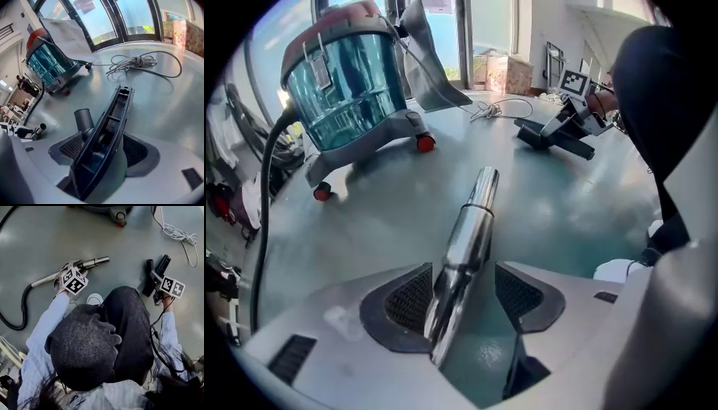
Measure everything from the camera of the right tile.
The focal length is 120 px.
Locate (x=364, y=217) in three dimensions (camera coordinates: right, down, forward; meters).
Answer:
(-0.183, 0.022, 0.181)

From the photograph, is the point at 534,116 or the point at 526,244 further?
the point at 534,116

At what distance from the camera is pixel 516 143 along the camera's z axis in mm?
309

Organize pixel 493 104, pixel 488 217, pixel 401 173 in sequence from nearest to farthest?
pixel 488 217 → pixel 401 173 → pixel 493 104

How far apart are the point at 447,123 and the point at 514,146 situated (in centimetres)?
29.0

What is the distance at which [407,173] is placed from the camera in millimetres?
241

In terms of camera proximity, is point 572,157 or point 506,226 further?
point 572,157

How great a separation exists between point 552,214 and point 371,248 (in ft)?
0.928

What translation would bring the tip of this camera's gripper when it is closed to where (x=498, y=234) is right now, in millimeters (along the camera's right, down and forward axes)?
(35, -15, 45)

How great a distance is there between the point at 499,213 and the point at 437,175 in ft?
0.457

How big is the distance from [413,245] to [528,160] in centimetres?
28.2

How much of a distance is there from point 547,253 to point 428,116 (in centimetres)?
70.9

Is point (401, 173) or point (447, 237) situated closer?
point (447, 237)

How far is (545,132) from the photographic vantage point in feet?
0.824

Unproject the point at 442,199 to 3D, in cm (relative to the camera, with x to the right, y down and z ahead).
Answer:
(-3.9, -0.9, 19.5)

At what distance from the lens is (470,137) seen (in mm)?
329

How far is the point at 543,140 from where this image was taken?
268 millimetres

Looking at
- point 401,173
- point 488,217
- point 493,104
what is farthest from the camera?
point 493,104

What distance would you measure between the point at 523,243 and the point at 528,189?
0.333 ft

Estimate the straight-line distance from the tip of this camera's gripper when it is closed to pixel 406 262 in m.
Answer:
0.089

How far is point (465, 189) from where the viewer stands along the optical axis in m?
0.207

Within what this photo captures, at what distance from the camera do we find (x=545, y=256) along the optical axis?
0.439 feet

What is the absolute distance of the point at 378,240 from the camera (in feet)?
0.510

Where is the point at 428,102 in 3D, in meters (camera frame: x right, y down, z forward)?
(-0.152, -0.415, 0.393)

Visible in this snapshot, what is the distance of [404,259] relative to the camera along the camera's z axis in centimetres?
14.0

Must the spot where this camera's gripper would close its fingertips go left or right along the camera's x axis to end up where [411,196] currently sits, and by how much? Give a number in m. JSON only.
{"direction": "left", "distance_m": 0.104}
